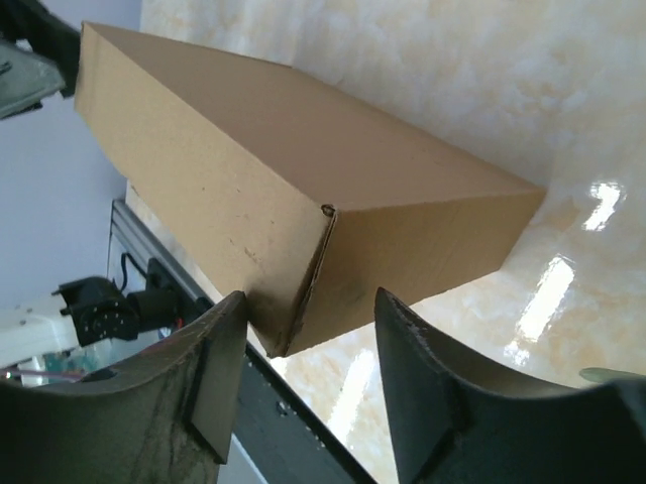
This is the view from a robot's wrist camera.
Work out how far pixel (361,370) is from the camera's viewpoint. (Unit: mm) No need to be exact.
355 millimetres

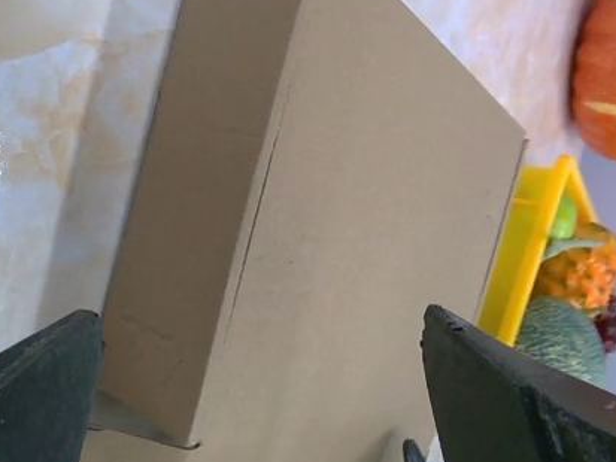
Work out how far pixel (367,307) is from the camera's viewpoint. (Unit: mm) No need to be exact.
275 millimetres

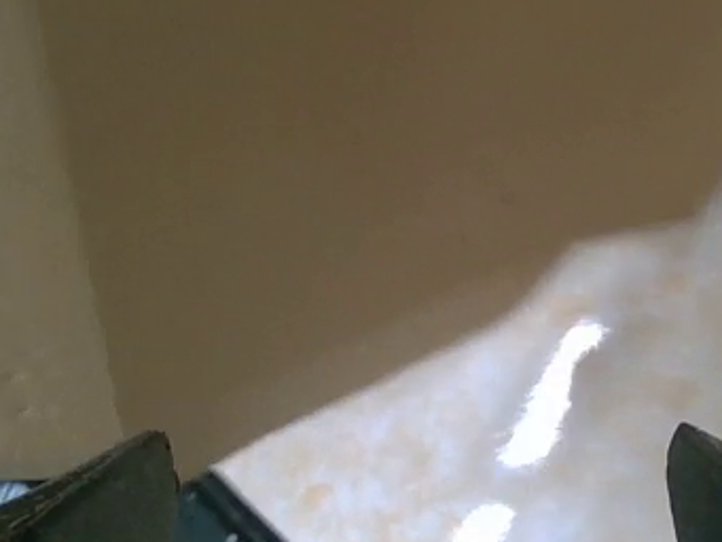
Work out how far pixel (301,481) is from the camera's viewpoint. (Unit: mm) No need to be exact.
443 millimetres

